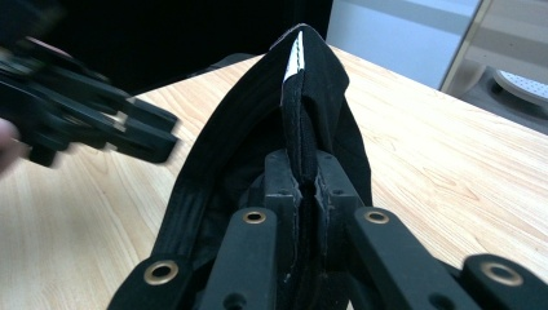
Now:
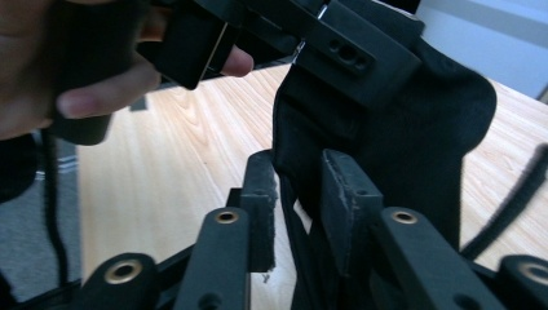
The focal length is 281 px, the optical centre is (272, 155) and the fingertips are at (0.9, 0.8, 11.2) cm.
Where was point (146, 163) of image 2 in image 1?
[38, 204]
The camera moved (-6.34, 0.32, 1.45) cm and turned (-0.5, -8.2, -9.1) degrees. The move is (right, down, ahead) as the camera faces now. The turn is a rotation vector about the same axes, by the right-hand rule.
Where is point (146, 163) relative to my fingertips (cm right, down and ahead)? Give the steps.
Match in image 1: (38, 204)
Lens distortion: small
With the camera's turn undone = (38, 204) rotated by (0.5, 8.2, 9.1) degrees = (95, 166)
Parallax in x = 95 - 146 = -51 px
Pixels from centre = 95 - 272 = -177 px
Depth = (focal length * move right - pixels from centre * move ahead) / parallax = (281 * (-6.34) - (-177) * 1.45) / (-51) = (-1781.54 - (-256.65)) / (-51) = -1524.89 / (-51) = 29.9 cm
Right of the camera = (x - centre x) * depth / focal length = (146 - 272) * 29.9 / 281 = -13.4 cm
Down from the camera = (y - centre y) * depth / focal length = (163 - 155) * 29.9 / 281 = 0.9 cm
From the fingertips = (right, down, depth) - fingertips = (-13.4, 0.9, 29.9) - (0.9, 0.8, 11.2) = (-14.3, 0.1, 18.7) cm
Between the fingers? no
